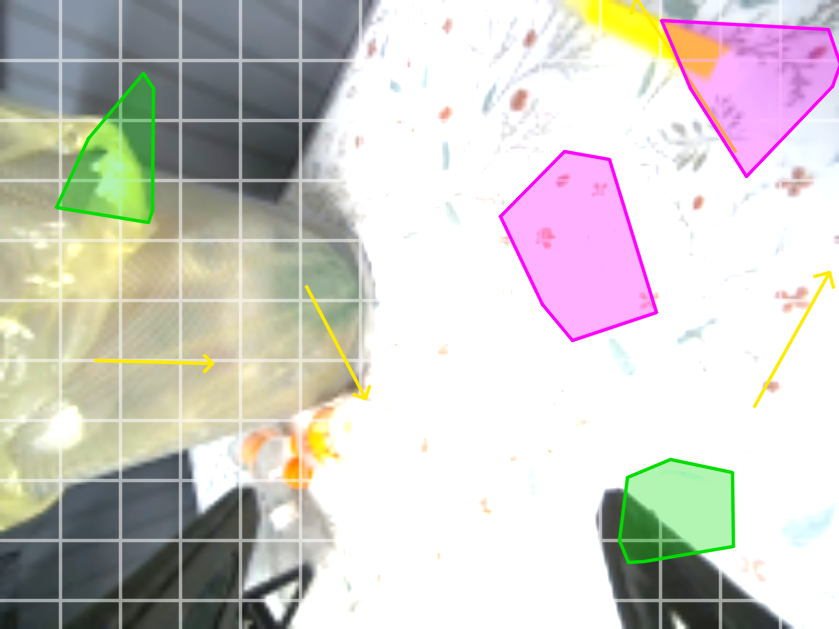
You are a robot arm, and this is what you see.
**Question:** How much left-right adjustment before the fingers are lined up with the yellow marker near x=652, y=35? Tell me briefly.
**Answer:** About 134 mm right, I think.

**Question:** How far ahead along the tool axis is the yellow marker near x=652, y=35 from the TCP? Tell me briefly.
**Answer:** Something like 188 mm.

